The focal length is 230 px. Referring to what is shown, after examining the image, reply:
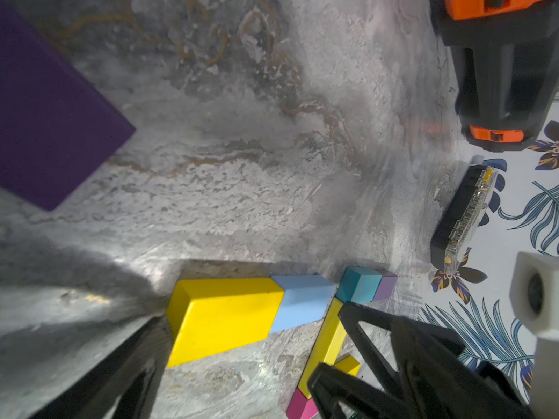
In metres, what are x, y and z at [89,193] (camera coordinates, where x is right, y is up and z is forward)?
(-0.060, 0.005, 0.074)

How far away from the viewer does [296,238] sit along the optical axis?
155 mm

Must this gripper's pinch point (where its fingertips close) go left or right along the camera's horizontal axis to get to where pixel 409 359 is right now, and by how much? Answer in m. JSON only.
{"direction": "right", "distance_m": 0.047}

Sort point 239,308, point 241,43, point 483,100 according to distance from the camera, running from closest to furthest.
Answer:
point 241,43 < point 239,308 < point 483,100

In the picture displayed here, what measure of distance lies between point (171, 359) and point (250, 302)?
0.039 metres

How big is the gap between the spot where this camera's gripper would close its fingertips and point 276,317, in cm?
4.6

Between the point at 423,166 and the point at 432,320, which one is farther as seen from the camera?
the point at 432,320

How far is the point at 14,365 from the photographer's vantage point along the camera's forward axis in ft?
0.252

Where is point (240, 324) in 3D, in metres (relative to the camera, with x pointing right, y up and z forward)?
(-0.020, -0.054, 0.120)

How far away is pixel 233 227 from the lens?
117 mm

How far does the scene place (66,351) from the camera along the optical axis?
0.086 meters

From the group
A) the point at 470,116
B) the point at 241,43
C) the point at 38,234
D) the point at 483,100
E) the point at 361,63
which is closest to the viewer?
the point at 38,234

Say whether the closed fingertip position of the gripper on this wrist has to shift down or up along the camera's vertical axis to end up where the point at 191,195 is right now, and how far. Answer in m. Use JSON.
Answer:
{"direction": "up", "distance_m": 0.052}

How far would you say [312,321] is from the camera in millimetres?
177

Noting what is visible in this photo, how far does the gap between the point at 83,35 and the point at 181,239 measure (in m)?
0.069

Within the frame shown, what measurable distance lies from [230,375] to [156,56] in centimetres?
16.8

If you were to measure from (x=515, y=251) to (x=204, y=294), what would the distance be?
74.0 cm

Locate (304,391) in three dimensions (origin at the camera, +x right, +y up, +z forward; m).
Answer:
(0.023, -0.159, 0.226)

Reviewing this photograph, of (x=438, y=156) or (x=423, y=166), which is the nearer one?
(x=423, y=166)

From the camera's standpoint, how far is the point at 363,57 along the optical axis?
0.462 feet

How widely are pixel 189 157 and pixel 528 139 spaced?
40.8 cm

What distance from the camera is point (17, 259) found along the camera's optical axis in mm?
69

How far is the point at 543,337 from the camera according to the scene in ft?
0.387

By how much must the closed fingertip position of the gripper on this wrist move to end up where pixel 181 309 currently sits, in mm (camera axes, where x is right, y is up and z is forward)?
(-41, 8, 2)

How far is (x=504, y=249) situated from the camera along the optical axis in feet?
1.857

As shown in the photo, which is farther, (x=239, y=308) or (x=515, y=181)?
(x=515, y=181)

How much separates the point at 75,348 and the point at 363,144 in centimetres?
18.6
